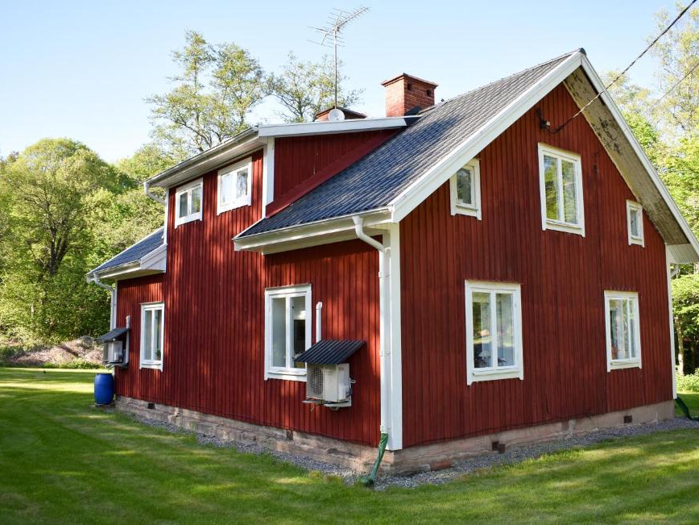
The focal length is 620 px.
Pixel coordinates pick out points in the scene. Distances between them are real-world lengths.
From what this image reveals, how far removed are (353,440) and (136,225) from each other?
27.5 metres

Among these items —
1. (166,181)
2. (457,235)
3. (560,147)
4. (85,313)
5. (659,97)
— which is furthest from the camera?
(85,313)

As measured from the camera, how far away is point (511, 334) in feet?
30.7

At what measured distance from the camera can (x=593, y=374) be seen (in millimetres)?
10725

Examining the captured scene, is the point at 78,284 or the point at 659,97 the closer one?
the point at 659,97

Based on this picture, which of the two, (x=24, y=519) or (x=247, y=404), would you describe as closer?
(x=24, y=519)

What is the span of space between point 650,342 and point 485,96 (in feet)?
19.5

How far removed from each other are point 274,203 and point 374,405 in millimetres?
3879

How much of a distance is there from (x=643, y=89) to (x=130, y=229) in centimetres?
2576

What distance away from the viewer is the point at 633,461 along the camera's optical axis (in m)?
8.39

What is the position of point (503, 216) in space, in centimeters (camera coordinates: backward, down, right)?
(-951, -71, 240)

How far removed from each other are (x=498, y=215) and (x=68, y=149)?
41.3 meters

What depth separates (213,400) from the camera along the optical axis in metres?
11.2

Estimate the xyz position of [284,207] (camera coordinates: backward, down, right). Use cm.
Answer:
(-998, -88, -104)

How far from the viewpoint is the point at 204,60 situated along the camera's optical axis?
31.2 metres

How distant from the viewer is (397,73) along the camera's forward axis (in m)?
13.7

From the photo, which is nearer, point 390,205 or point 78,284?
point 390,205

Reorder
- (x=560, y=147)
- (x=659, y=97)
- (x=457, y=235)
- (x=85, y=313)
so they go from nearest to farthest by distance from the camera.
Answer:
1. (x=457, y=235)
2. (x=560, y=147)
3. (x=659, y=97)
4. (x=85, y=313)

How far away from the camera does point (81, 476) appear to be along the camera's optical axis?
8002mm

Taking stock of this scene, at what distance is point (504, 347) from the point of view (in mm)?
9233

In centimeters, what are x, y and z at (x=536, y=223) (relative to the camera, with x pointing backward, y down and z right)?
(-1009, -64, 309)

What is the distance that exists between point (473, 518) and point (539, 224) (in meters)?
5.54

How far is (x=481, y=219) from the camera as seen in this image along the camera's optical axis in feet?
30.0
